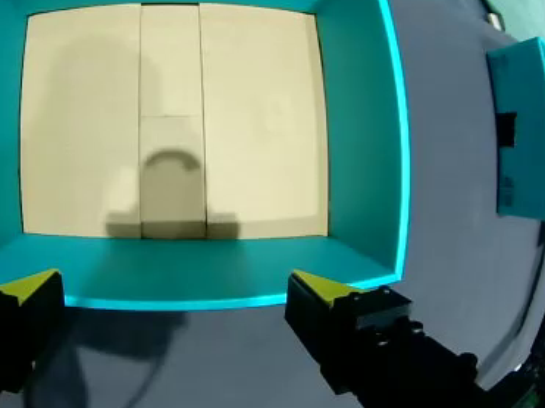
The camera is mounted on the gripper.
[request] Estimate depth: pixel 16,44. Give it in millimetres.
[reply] 219 mm
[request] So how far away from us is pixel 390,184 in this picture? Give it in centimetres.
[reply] 25.1 cm
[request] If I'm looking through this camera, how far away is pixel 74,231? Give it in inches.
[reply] 11.2 in
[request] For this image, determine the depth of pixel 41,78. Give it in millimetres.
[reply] 250 mm
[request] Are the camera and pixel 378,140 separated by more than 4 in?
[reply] Yes
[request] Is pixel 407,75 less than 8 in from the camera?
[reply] No
